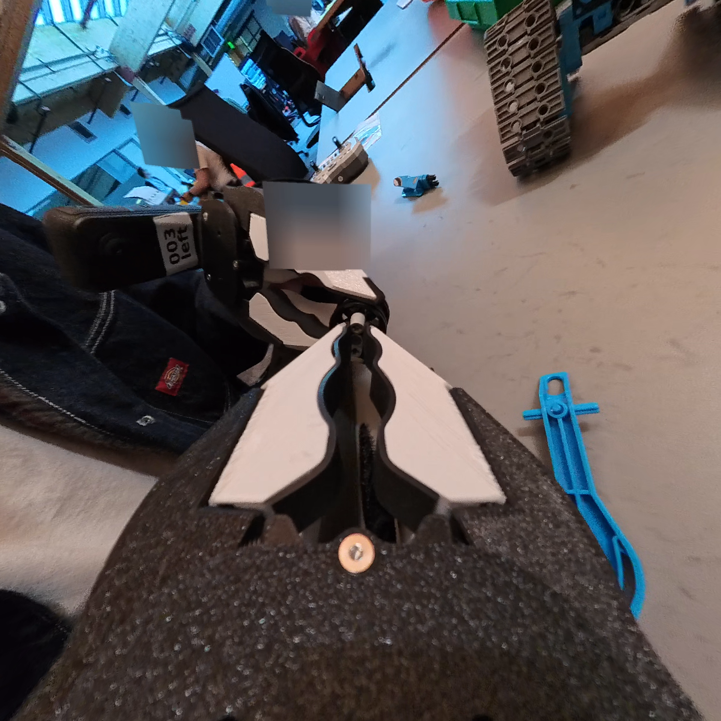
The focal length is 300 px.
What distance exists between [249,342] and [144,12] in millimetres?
7227

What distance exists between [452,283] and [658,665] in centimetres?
21.3

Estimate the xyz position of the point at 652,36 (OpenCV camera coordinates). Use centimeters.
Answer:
(21.4, -23.7, 22.2)

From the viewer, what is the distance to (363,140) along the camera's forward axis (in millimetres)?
539

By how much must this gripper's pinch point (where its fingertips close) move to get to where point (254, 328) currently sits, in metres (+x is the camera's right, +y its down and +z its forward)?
(-0.076, -0.008, 0.067)

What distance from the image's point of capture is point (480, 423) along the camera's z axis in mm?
82

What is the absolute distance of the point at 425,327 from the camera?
0.736 feet

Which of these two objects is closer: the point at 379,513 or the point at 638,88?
the point at 379,513

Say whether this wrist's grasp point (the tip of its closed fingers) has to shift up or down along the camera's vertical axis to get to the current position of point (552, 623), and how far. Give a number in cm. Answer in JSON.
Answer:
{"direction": "down", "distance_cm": 5.3}

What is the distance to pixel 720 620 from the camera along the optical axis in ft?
0.29

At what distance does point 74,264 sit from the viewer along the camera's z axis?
0.522 ft

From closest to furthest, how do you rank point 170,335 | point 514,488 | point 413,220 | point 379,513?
point 514,488
point 379,513
point 413,220
point 170,335

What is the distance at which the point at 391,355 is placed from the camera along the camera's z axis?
11.1cm

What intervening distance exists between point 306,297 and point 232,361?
10.65 inches

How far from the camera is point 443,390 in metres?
0.09

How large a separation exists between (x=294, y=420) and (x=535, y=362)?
0.14 m

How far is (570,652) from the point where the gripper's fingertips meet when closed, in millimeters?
127

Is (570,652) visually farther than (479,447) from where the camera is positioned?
No

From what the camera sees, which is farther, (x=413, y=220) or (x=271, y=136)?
(x=271, y=136)

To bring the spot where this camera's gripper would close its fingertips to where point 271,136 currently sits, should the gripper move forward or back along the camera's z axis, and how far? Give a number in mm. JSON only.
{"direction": "forward", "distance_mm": 1110}

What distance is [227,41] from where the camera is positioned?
472.7 centimetres

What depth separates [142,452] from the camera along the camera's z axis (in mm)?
275

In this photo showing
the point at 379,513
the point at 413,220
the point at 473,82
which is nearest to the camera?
the point at 379,513

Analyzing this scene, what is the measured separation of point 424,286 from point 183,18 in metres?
7.38

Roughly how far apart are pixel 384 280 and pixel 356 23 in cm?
322.5

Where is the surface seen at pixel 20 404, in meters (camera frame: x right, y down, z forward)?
(-0.241, 0.031, 0.215)

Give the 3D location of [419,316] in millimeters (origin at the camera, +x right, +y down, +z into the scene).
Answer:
(46, -35, 235)
